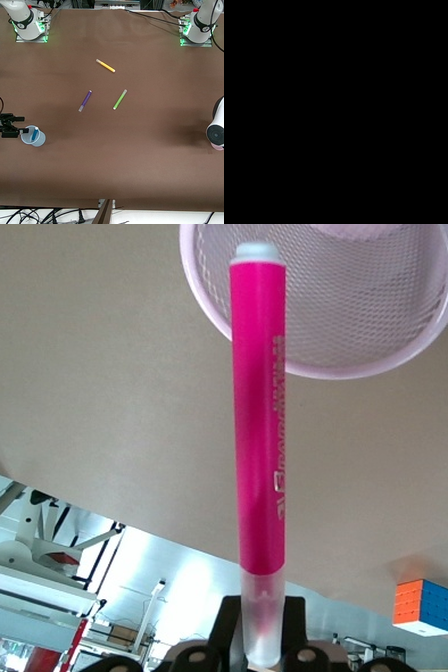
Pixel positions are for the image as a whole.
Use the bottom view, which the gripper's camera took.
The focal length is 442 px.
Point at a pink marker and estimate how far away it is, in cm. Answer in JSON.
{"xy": [262, 427], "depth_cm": 10.7}
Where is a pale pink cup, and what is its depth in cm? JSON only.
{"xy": [378, 325], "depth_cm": 17.2}
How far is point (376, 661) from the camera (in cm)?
11.1
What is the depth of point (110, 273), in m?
0.272
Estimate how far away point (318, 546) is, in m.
0.583
